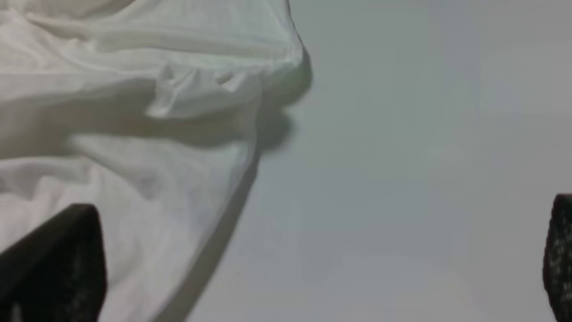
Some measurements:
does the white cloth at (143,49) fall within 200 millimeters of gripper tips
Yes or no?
no
